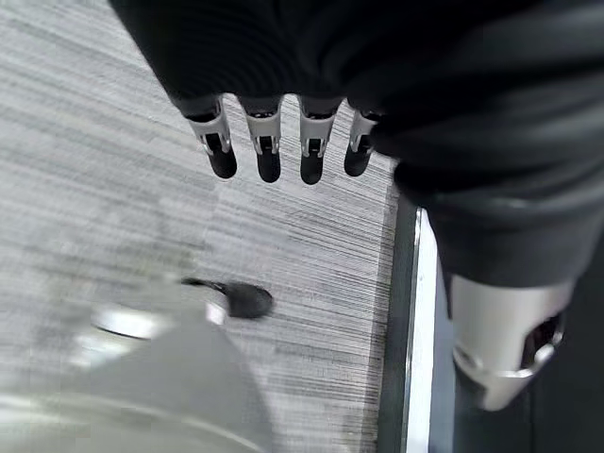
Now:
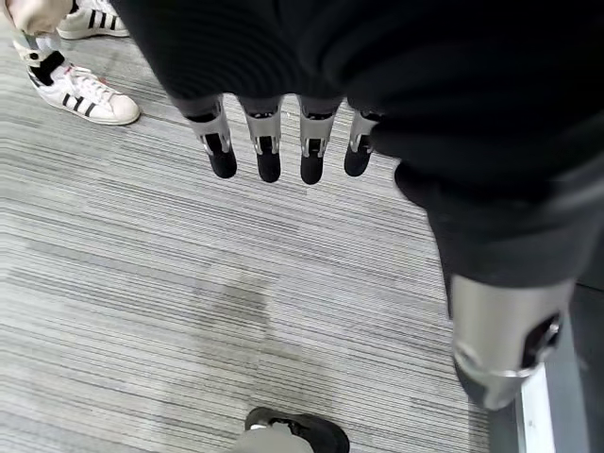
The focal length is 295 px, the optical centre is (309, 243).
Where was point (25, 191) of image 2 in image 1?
out of view
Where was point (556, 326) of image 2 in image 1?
on the gripper
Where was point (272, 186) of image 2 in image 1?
hidden
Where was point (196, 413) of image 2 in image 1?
[143, 276]
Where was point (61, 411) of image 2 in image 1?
out of view
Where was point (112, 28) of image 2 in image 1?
out of view
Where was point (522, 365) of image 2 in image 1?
on the gripper
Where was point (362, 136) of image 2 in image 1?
on the gripper
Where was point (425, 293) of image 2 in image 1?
[359, 191]
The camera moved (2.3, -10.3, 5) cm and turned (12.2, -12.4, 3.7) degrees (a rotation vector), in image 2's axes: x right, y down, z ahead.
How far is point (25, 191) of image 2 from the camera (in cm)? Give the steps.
In image 1: out of view, so can't triangulate
Depth ≈ 63.8 cm
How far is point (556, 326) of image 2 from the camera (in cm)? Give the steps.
In image 1: it moves with the camera, so can't triangulate
Depth ≈ 5.7 cm
